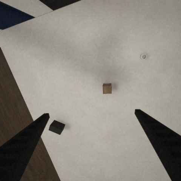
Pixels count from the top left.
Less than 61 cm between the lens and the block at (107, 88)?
Yes.

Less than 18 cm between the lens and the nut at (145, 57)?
No.

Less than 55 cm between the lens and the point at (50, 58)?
Yes.

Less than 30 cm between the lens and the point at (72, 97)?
No.

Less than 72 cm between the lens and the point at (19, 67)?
Yes.

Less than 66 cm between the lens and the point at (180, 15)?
Yes.

